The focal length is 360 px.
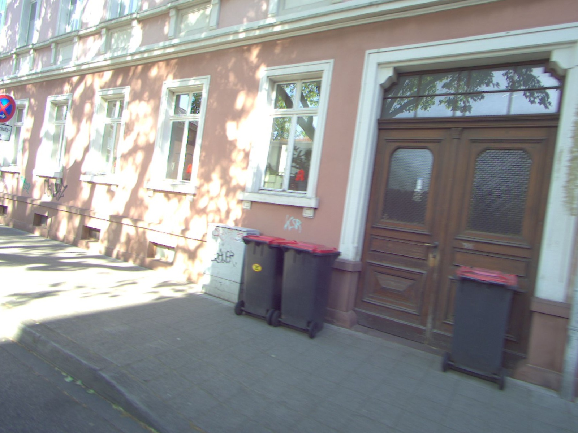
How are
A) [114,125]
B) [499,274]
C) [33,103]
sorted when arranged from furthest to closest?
[33,103], [114,125], [499,274]

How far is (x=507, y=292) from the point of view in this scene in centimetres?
322

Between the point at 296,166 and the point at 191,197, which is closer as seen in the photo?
the point at 296,166

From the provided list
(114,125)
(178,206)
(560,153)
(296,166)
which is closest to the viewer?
(560,153)

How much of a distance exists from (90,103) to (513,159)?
907 cm

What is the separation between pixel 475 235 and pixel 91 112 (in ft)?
28.6

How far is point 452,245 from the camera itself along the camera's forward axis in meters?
4.30

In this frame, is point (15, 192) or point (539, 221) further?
point (15, 192)

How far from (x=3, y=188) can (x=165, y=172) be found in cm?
735

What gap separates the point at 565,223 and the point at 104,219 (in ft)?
26.8

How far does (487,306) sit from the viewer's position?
3323mm

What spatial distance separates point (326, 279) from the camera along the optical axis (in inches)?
173

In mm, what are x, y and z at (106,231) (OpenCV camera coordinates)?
(-3980, 320, 7992)

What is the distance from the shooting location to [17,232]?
32.3 feet

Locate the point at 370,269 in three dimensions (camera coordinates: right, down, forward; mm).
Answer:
(1122, 707, 4842)

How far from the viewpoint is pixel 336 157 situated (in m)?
5.05

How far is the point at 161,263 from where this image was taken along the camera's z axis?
6882mm

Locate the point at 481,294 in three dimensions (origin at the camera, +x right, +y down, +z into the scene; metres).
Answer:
(1.85, 0.72, 3.34)

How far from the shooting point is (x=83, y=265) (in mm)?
6834

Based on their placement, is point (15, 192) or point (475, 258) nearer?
point (475, 258)

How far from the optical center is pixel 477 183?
14.0 ft

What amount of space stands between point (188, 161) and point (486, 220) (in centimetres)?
623

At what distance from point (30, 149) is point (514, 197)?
11910 mm
